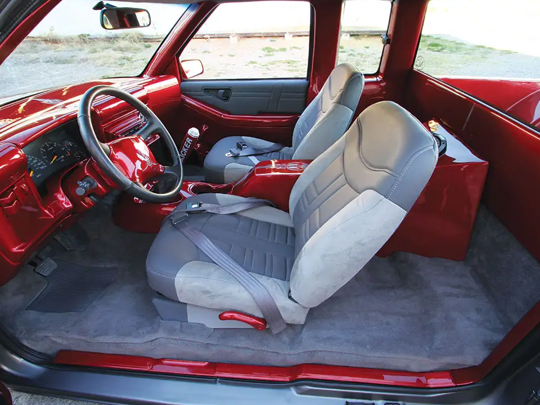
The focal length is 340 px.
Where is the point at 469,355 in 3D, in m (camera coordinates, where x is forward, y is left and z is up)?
(1.18, -0.68, -0.52)

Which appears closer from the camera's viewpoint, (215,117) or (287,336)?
(287,336)

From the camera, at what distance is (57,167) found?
55.9 inches

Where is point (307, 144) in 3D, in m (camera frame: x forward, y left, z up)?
(1.81, -0.20, 0.30)

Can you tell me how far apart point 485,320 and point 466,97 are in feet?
3.28

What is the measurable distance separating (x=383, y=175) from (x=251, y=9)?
2014 millimetres

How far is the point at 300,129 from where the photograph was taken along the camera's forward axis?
219 centimetres

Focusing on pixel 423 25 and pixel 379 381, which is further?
pixel 423 25

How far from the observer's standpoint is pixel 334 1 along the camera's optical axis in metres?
2.32

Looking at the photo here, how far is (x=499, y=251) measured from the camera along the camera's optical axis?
132cm

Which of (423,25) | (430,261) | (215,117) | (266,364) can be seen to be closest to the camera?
(266,364)

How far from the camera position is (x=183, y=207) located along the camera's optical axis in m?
1.49

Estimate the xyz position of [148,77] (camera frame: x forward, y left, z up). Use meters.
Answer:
(2.53, 0.90, 0.92)

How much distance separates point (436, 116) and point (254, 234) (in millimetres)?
1289

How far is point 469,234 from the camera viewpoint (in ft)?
4.80

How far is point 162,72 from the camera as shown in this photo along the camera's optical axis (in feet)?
8.58

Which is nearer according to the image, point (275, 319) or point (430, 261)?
point (275, 319)

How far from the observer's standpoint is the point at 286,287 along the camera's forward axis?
3.84ft

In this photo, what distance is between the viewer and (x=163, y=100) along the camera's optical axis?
245 centimetres

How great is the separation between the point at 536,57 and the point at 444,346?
3.81 ft

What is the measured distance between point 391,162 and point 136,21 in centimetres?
198

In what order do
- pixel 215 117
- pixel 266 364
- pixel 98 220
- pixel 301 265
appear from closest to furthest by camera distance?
1. pixel 301 265
2. pixel 266 364
3. pixel 98 220
4. pixel 215 117

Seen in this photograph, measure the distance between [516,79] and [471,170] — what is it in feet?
1.74
